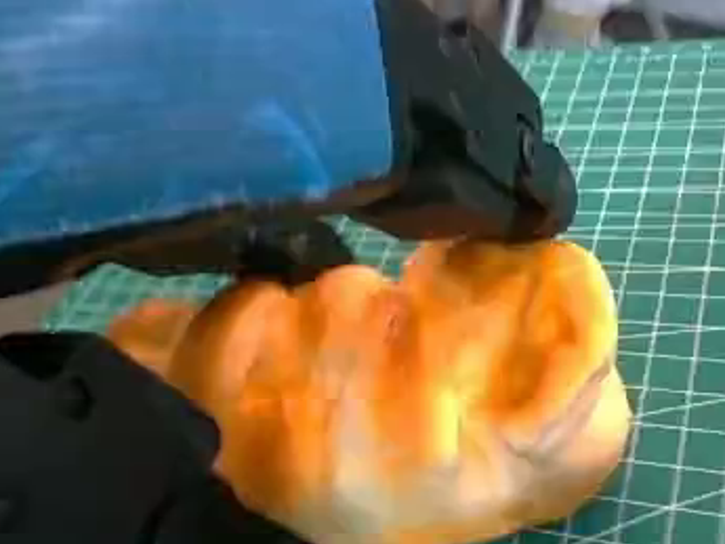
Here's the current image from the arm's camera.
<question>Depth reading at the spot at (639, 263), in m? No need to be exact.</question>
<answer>That's 0.21 m.</answer>
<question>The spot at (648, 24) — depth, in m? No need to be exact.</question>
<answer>Approximately 1.31 m.</answer>
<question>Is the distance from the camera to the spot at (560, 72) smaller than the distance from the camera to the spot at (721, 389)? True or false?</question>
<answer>False</answer>
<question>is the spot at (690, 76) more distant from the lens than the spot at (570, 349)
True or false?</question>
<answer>True</answer>
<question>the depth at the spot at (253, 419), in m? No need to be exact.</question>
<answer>Its depth is about 0.15 m.</answer>
